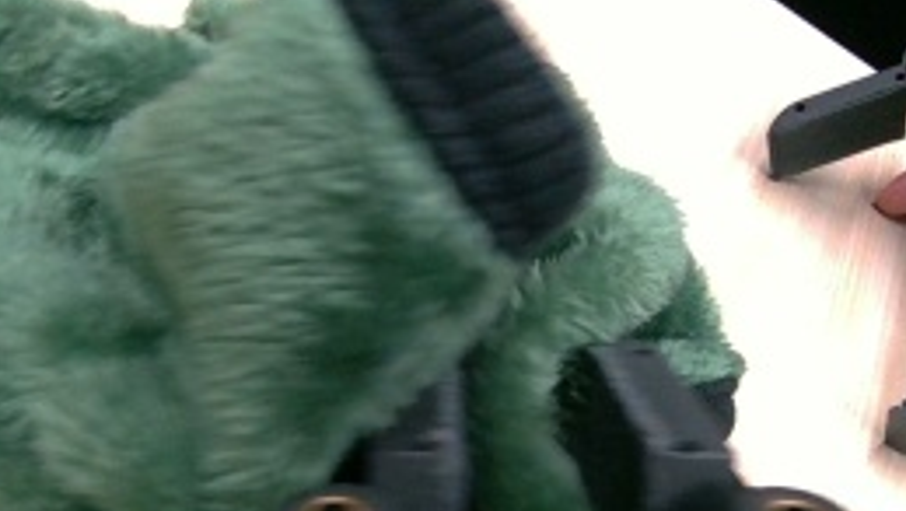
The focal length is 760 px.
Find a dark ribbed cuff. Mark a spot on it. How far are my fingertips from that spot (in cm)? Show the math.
Where the fingertips would meet: pixel (516, 397), depth ≈ 11.4 cm
Dark ribbed cuff: pixel (463, 75), depth ≈ 7.6 cm
Forward = object depth - fingertip depth = 7.6 - 11.4 = -3.8 cm
Right of the fingertips ≈ -0.8 cm
Down from the fingertips ≈ -3.4 cm
Straight-line distance = sqrt(forward^2 + right^2 + down^2) = sqrt((-3.8)^2 + (-0.8)^2 + (-3.4)^2) = 5.2 cm
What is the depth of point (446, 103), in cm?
7.5
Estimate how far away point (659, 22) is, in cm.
26.6
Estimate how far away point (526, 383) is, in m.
0.095
